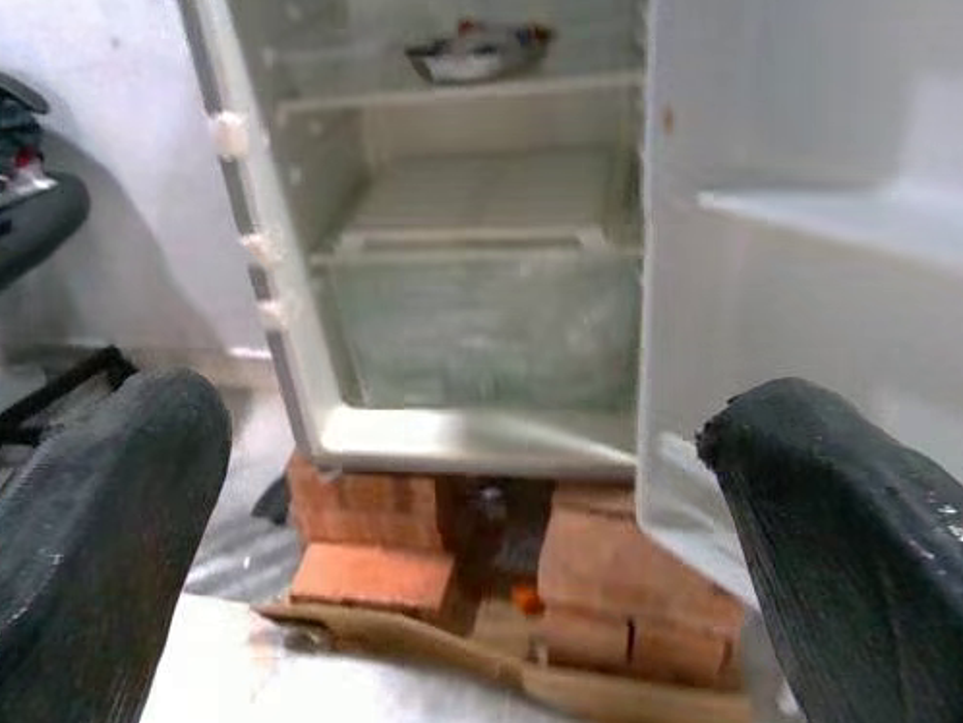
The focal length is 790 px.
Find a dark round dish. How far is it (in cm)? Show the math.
Pixel: (470, 47)
Opposite edges: (405, 52), (548, 52)
Apparent size = 548 − 405 = 143 px
Physical size ≈ 14.4 cm
Depth = focal length × physical size / apparent size = 790 × 14.4 / 143 = 79.6 cm
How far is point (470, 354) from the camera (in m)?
0.94
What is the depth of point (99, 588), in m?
0.07
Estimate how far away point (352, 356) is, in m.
0.98
